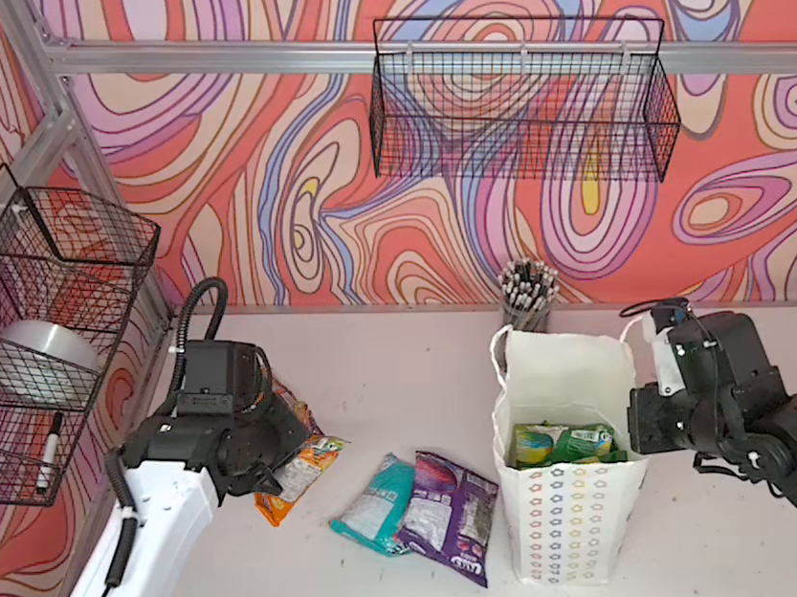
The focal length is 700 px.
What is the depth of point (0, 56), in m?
0.854
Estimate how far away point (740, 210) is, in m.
1.146
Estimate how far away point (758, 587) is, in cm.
92.2
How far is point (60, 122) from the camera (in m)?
0.944
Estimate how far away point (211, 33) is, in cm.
91.9
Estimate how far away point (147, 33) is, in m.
0.914
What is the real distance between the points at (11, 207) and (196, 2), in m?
0.343
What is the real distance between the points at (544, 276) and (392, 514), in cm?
40.4
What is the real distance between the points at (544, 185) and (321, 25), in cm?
40.0
